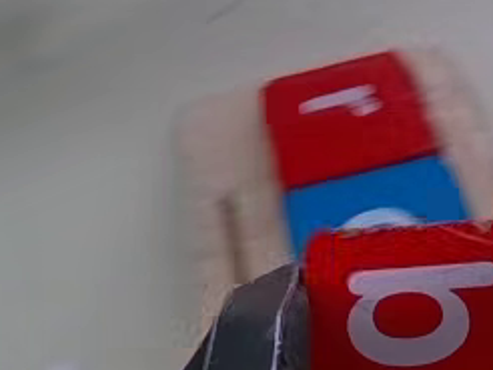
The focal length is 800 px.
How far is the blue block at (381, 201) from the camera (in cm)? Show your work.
Actual size ≈ 3.1 cm
Edge pixels: (289, 222), (456, 185)
Size in the image = √((456 - 289)² + (222 - 185)²) = 171 px
Distance = focal length · actual size / size in the image = 800 · 3.1 / 171 = 14.5 cm
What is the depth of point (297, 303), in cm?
9.0
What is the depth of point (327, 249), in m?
0.099
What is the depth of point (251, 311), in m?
0.085
